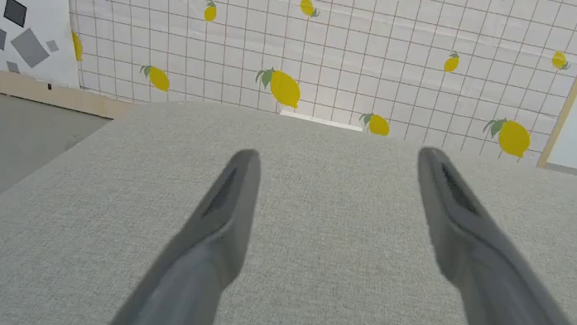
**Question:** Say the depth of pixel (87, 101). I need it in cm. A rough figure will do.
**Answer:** 120

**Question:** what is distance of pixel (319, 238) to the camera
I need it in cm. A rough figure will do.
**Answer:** 32

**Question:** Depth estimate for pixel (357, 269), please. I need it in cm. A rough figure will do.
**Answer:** 30

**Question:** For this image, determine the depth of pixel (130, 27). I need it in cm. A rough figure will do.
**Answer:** 105

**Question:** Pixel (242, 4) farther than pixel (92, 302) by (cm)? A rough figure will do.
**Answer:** 69

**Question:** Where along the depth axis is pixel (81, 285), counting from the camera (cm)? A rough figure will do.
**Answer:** 27

